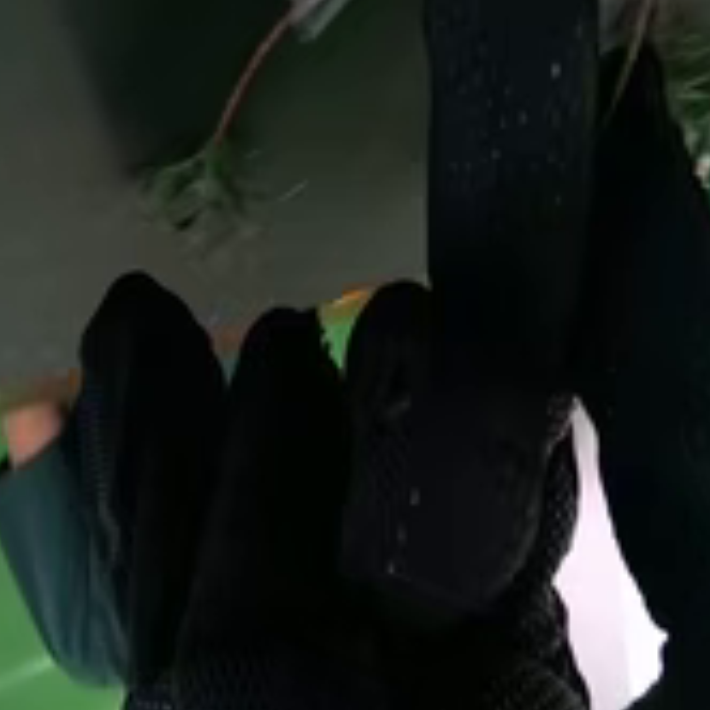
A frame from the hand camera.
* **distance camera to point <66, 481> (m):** 0.730
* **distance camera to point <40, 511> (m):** 0.720
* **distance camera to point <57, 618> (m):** 0.752
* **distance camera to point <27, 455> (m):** 0.710
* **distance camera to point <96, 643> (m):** 0.785
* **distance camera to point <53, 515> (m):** 0.725
